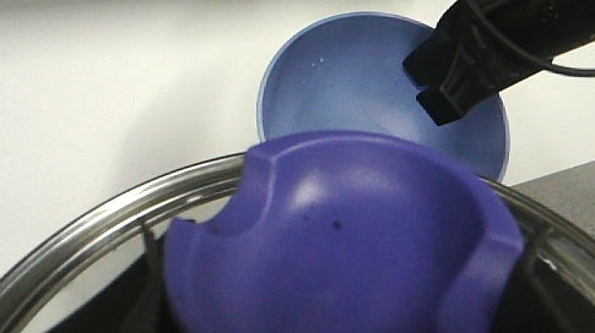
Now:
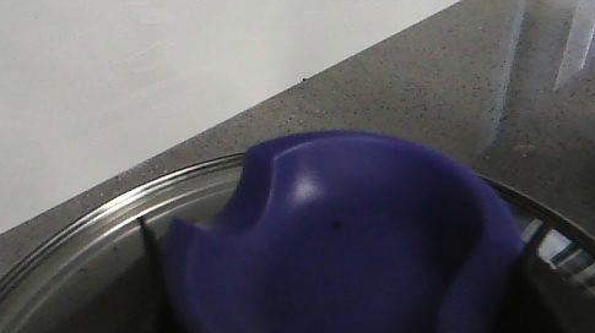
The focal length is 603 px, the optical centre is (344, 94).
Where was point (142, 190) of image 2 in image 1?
moved
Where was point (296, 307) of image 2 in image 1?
moved
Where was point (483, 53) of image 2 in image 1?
[594, 206]
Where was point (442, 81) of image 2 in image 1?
hidden
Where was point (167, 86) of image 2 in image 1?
hidden
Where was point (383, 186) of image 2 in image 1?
moved
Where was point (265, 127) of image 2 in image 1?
hidden
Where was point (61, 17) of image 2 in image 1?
hidden
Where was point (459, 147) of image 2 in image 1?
hidden
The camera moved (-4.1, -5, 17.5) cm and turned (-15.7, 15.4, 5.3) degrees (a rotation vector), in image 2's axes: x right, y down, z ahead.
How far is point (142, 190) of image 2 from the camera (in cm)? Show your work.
Same point in image 1: it moved, so can't triangulate
Estimated depth ≈ 19.3 cm
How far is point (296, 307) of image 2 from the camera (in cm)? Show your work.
Same point in image 1: it moved, so can't triangulate
Estimated depth ≈ 10.2 cm
